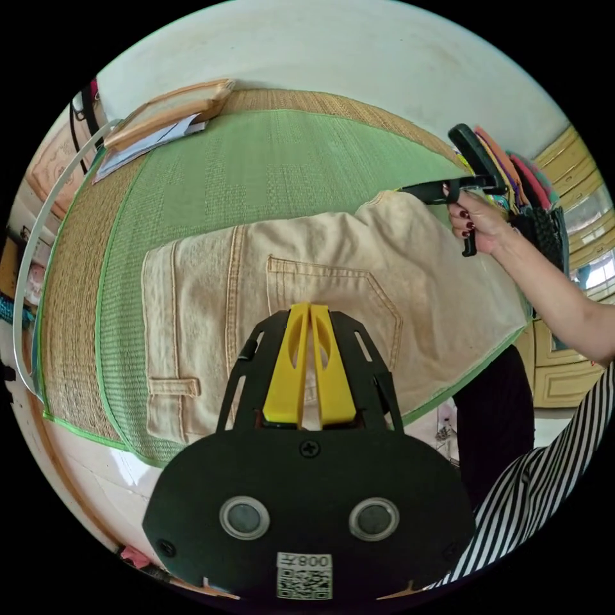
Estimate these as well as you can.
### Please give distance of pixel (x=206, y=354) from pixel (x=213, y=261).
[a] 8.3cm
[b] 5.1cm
a

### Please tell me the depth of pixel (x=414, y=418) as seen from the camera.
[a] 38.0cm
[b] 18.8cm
b

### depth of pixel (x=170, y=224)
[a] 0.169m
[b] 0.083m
a

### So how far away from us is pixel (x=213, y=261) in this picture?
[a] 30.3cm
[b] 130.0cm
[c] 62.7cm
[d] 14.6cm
d

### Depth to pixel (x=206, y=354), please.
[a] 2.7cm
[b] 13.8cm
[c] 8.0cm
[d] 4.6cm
b

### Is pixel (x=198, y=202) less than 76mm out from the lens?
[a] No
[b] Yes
a

